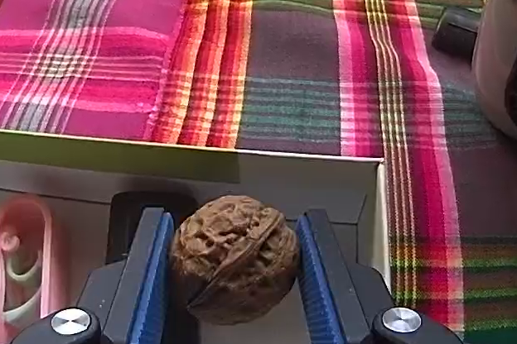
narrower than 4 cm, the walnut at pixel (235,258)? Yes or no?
Yes.

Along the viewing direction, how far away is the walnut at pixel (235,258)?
Around 10.4 cm.

